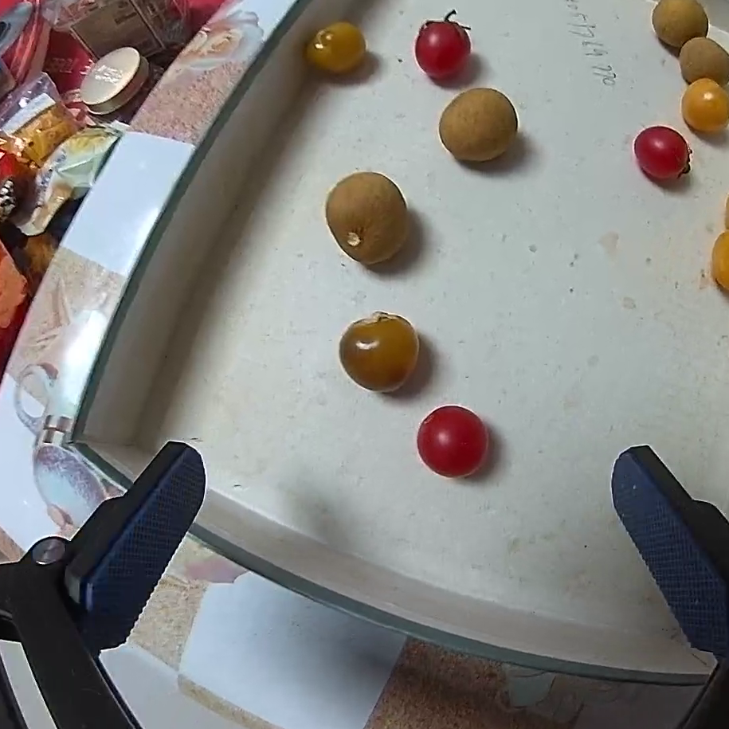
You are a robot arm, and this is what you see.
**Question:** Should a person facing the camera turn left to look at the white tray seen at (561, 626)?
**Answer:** Yes

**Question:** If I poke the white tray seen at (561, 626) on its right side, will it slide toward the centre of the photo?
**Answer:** Yes

